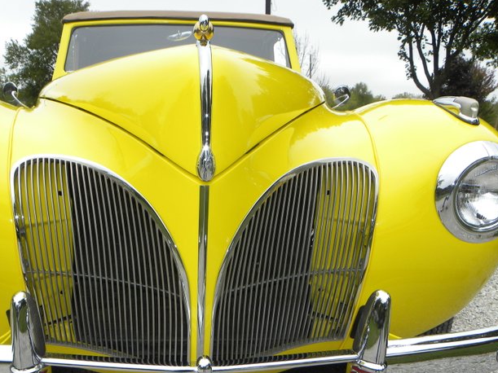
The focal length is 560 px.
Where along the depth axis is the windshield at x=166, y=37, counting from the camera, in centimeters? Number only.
279.8
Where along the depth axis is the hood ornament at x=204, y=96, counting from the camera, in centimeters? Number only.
142.3
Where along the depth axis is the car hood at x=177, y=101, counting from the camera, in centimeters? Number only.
147.5
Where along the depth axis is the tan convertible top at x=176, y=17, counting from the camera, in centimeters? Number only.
282.5
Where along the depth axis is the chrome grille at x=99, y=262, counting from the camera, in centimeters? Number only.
148.5
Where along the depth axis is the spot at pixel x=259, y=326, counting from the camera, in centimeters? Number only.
152.4
